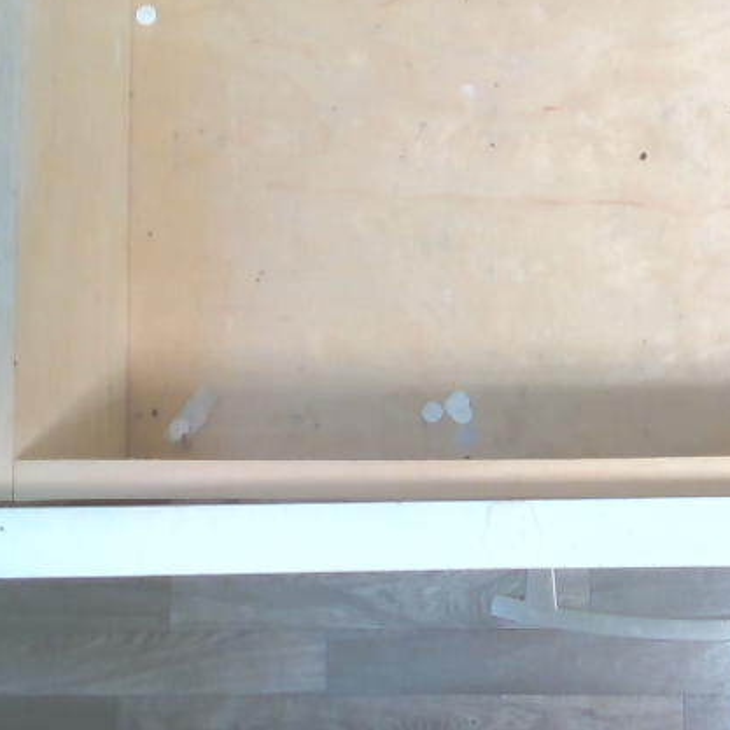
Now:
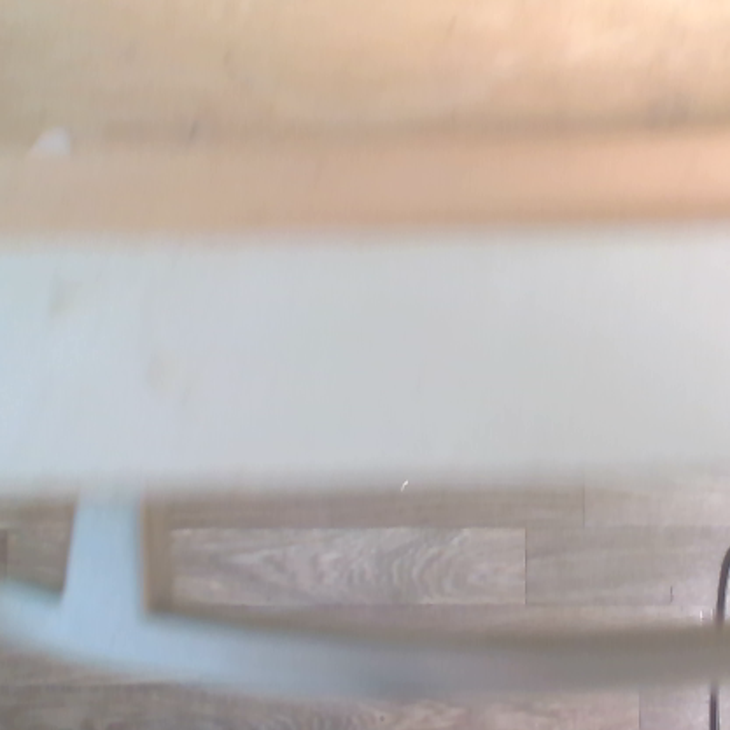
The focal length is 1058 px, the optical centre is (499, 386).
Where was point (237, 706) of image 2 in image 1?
[356, 711]
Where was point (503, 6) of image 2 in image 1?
[668, 332]
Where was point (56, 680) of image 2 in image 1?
[210, 689]
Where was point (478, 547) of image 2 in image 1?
hidden
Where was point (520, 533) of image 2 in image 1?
[585, 570]
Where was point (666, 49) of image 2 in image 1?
out of view
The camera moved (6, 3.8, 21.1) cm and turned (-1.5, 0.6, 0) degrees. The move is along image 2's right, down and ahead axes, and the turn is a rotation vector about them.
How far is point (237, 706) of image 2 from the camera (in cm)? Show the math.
Match in image 1: (356, 711)
Lens distortion: small
With the camera's turn undone = (356, 711) rotated by (1.5, -0.6, 0) degrees = (346, 681)
Disparity in x = 346 - 237 = 109 px
Pixels from centre = 346 - 499 = -153 px
Depth = (focal length * move right - pixels from centre * move ahead) / disparity = (1058 * 6 - (-153) * 21.1) / 109 = (6348 - (-3228.3)) / 109 = 9576.3 / 109 = 87.9 cm
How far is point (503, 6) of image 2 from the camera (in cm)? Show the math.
Match in image 1: (668, 332)
Lens distortion: small
With the camera's turn undone = (668, 332) rotated by (1.5, -0.6, 0) degrees = (657, 304)
Disparity in y = 304 - 6 = 298 px
Pixels from centre = 304 - 386 = -82 px
Depth = (focal length * move down - pixels from centre * move ahead) / disparity = (1058 * 3.8 - (-82) * 21.1) / 298 = (4020.4 - (-1730.2)) / 298 = 5750.6 / 298 = 19.3 cm
